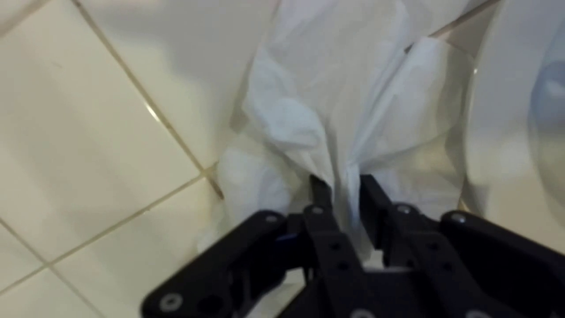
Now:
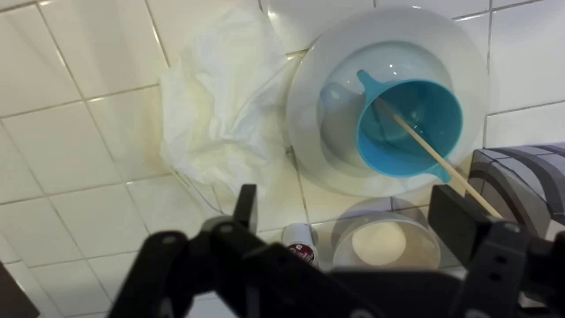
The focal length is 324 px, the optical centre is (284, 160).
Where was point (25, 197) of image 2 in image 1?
out of view
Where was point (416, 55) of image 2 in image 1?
out of view
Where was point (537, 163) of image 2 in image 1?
out of view
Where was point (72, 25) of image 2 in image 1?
out of view
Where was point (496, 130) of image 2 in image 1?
out of view
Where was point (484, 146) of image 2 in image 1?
out of view
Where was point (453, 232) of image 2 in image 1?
on the gripper
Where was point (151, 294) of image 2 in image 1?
on the gripper
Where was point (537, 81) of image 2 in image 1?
out of view
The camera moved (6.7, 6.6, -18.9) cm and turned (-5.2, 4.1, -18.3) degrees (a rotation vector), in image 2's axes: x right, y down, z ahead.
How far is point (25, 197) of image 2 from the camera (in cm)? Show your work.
Same point in image 1: out of view, so can't triangulate
Depth by eye ~ 43.1 cm
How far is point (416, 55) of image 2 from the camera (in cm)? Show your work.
Same point in image 1: out of view, so can't triangulate
Depth by eye ~ 32.8 cm
